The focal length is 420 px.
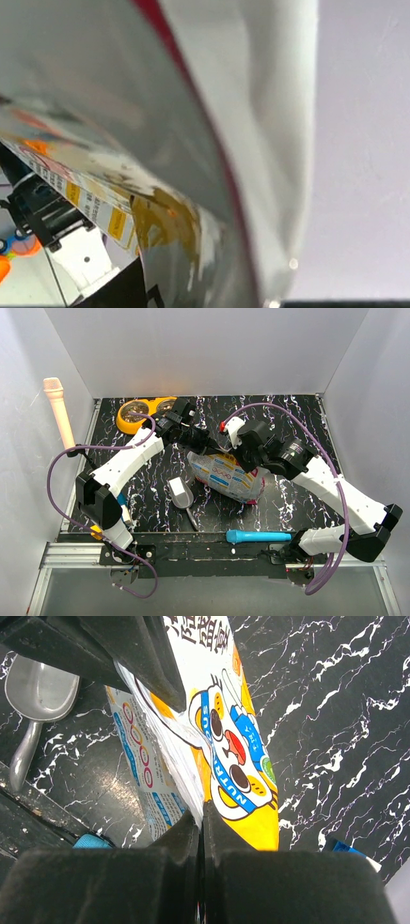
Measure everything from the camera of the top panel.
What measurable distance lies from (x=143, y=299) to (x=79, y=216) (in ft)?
1.360

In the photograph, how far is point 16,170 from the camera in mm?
492

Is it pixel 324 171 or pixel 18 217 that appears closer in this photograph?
pixel 18 217

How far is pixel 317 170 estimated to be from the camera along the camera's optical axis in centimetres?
64.9

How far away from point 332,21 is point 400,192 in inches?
10.48

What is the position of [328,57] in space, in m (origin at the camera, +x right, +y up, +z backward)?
(0.182, 0.142, -0.637)

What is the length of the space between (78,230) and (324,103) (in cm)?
40.1

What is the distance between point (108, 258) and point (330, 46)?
1.434 ft

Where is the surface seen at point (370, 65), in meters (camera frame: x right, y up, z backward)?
(0.235, 0.125, -0.618)

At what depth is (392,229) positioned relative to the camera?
23.95 inches

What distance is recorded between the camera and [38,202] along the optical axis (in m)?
0.455

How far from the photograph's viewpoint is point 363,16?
619mm

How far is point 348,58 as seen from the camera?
62.8 centimetres

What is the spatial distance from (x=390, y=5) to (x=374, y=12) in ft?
0.071

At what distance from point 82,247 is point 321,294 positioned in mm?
387

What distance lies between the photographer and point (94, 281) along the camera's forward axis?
0.466m

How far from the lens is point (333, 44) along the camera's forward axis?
63.4 cm

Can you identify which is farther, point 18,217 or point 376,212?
point 376,212

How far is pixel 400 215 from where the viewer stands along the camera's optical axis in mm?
605

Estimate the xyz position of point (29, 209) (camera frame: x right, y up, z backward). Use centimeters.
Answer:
(-19.5, -6.1, -45.0)
